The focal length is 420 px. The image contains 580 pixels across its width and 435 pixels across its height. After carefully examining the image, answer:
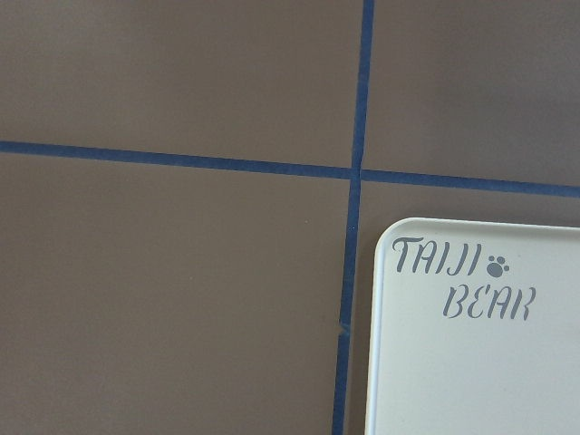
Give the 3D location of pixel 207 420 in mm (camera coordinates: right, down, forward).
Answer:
(-72, 174, 363)

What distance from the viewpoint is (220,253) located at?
0.366 m

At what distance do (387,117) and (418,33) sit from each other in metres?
0.079

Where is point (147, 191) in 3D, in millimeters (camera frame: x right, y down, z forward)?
(-124, -24, 365)

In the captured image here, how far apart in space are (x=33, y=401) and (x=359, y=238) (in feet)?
1.030

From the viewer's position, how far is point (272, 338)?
36.6 cm

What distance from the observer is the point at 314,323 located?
367 mm

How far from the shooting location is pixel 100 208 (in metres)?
0.364

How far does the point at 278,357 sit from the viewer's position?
0.365m

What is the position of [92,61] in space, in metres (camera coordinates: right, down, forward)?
(-0.171, -0.138, 0.365)

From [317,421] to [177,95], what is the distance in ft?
1.011

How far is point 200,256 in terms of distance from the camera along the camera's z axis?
0.365m

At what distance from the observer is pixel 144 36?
0.367m

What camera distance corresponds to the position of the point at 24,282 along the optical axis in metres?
0.362

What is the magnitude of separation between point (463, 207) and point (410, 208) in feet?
0.153

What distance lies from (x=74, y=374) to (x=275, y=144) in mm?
264

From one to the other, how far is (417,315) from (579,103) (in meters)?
0.239

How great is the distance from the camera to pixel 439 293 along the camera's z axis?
1.205 feet
